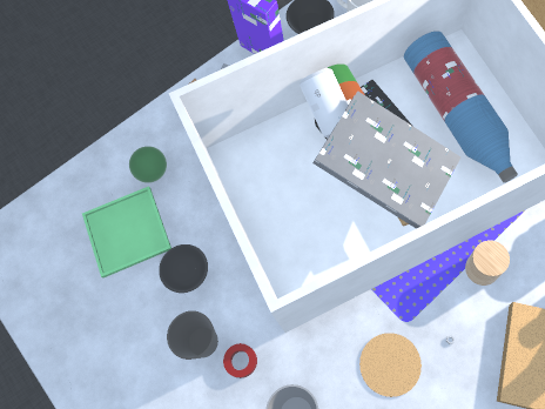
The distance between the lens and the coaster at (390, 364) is 1.12 meters.
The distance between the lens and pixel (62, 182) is 1.30 meters.
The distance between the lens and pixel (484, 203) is 0.96 meters.
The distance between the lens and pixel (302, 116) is 1.28 meters.
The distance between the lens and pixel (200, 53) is 2.14 meters.
